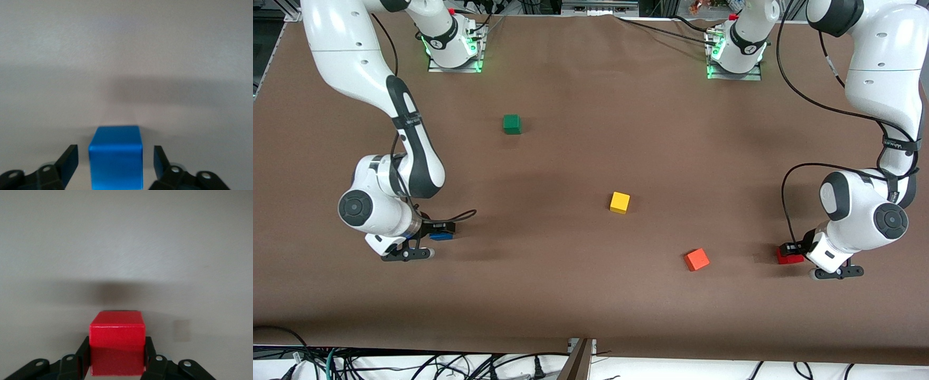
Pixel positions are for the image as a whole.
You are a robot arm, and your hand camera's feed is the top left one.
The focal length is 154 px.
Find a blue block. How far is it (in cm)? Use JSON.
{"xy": [115, 159], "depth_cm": 14.1}
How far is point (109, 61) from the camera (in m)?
0.169
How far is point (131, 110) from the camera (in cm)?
17.9
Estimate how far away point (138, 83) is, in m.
0.173
